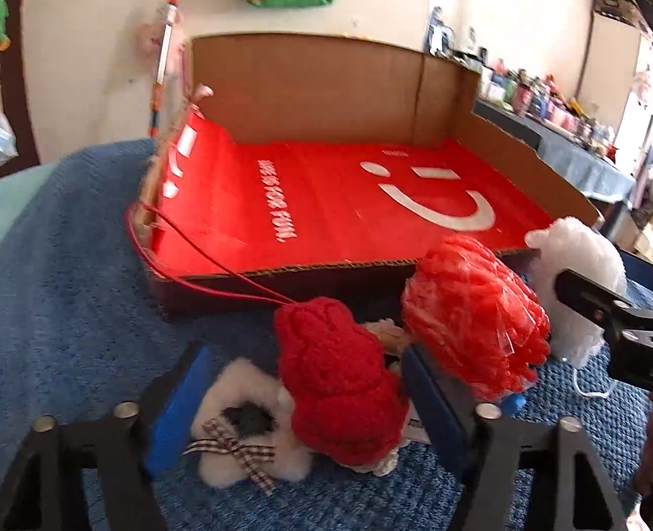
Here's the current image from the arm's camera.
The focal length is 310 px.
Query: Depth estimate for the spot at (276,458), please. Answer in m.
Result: That's 0.097 m.
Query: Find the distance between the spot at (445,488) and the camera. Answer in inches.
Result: 3.9 in from the camera.
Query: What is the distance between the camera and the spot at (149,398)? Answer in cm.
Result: Around 7.1 cm.
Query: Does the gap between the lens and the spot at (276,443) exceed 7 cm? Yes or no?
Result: yes
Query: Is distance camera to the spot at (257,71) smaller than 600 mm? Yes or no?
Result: yes
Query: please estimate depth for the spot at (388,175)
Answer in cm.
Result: Close to 30.0 cm.
